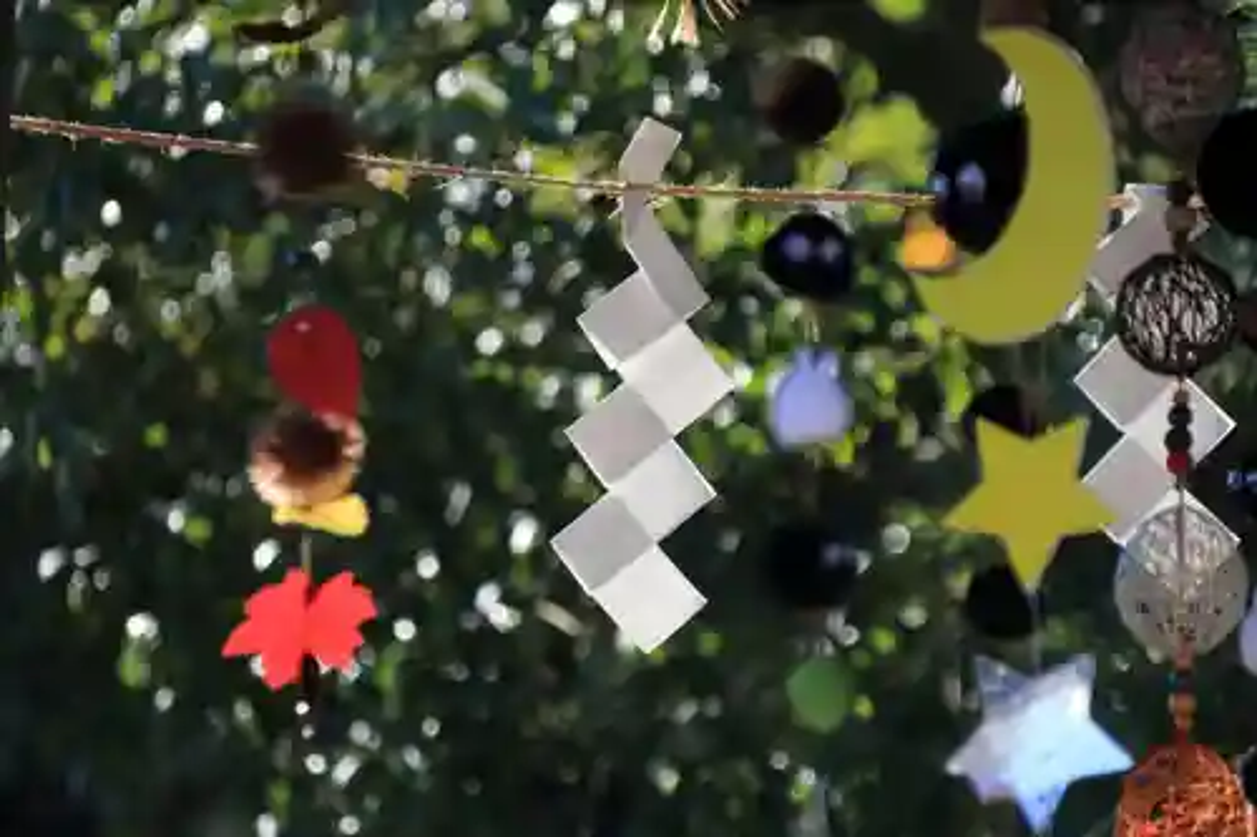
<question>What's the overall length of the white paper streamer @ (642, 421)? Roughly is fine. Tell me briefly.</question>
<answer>Probably 0.2 m.</answer>
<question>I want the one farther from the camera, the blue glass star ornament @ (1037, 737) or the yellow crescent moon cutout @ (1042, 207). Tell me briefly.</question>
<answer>It would be the blue glass star ornament.</answer>
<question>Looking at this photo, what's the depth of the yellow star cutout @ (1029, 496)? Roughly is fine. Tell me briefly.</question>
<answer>The camera is 1.2 m from the yellow star cutout @ (1029, 496).</answer>
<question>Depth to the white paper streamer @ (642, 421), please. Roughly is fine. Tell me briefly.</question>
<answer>The white paper streamer @ (642, 421) sits about 1.3 m away.</answer>
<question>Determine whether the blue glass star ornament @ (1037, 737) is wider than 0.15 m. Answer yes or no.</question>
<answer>No.</answer>
